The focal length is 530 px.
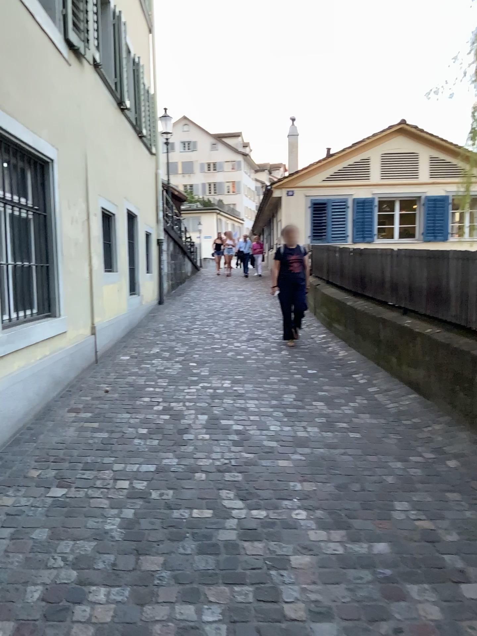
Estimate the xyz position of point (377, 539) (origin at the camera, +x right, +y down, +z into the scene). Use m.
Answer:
(0.66, 1.08, 2.50)

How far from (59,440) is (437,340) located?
2.97m

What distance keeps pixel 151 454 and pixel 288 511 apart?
1035 mm

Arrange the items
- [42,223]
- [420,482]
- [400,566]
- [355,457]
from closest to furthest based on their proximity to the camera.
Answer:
[400,566] → [420,482] → [355,457] → [42,223]

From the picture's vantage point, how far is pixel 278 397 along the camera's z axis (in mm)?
4672

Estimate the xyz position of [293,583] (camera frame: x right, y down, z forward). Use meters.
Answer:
(0.23, 1.12, 2.17)

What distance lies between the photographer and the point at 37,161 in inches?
177

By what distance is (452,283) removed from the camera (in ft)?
14.1

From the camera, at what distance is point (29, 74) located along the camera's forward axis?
14.0 feet

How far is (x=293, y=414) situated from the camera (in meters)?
4.23

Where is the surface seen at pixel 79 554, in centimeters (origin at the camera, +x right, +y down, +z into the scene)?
(-69, 106, 230)

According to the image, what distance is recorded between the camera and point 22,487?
2885mm

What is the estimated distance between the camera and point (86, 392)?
4.57 metres

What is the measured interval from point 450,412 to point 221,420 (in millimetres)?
1750

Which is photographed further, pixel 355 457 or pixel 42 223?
pixel 42 223

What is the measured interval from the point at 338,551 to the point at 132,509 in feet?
3.40

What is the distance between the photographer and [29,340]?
4.09 metres

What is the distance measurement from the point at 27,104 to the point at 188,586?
12.2ft

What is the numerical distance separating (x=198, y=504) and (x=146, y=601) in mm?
748

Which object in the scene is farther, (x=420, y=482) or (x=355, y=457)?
(x=355, y=457)

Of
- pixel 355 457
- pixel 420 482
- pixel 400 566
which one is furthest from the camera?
pixel 355 457

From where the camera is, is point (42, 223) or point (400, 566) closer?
point (400, 566)

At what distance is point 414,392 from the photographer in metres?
4.72
